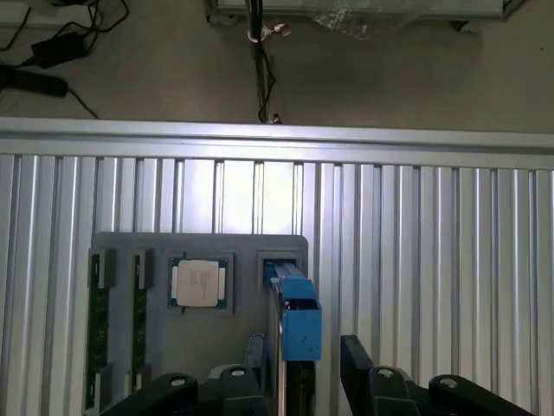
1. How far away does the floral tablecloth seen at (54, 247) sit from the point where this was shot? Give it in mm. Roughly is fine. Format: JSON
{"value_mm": null}
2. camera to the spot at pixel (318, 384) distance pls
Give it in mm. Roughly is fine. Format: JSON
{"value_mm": 327}
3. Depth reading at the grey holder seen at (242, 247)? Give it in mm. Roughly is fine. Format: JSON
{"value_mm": 324}
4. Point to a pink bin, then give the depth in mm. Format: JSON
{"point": null, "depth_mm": null}
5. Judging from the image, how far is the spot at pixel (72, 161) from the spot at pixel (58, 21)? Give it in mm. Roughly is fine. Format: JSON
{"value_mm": 1148}
